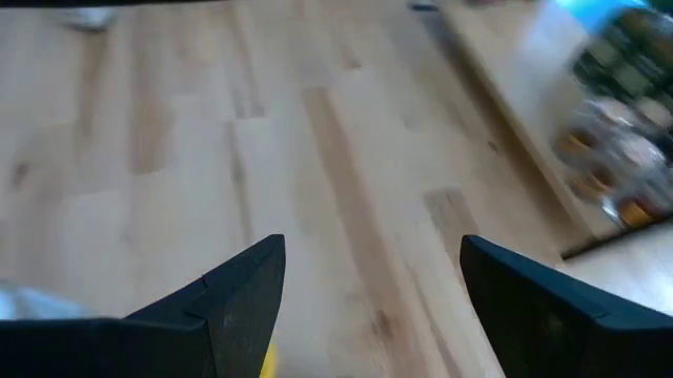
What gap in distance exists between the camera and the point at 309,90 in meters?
0.389

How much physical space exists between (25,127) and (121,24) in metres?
0.162

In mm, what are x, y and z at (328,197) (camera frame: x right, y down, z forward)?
(-14, 6, 326)

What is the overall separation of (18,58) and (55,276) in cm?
24.9

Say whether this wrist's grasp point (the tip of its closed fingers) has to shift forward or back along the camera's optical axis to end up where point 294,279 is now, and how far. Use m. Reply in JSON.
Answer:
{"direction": "forward", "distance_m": 0.175}

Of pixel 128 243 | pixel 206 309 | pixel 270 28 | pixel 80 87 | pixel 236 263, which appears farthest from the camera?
pixel 270 28

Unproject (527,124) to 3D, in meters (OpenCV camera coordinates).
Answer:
(0.194, -0.071, 0.356)

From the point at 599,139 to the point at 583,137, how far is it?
0.044 feet

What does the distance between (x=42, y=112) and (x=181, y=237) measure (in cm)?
19.2

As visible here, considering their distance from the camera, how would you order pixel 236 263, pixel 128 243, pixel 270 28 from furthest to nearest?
pixel 270 28
pixel 128 243
pixel 236 263

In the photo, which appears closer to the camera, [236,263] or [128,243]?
[236,263]

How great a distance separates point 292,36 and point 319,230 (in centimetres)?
26.6

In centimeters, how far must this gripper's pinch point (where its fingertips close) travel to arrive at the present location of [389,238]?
21.1

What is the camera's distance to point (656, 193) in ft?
0.896

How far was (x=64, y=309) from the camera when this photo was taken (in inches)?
9.62

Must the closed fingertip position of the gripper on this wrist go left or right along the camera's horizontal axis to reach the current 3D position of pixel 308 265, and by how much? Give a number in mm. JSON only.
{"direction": "left", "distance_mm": 40}

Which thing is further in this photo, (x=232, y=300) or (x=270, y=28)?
(x=270, y=28)

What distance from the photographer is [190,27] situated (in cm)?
40.7

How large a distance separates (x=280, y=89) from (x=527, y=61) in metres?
0.298

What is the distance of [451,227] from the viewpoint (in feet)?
1.093

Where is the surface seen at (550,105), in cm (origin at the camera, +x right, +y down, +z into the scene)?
(23.0, -9.6, 37.5)

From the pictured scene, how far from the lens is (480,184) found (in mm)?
364

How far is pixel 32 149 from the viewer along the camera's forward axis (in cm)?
30.1

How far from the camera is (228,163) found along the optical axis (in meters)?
0.327

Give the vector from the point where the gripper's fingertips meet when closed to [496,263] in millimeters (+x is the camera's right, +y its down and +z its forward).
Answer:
(28, -1, -25)

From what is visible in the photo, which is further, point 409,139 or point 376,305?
point 409,139

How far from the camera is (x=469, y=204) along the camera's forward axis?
1.146 ft
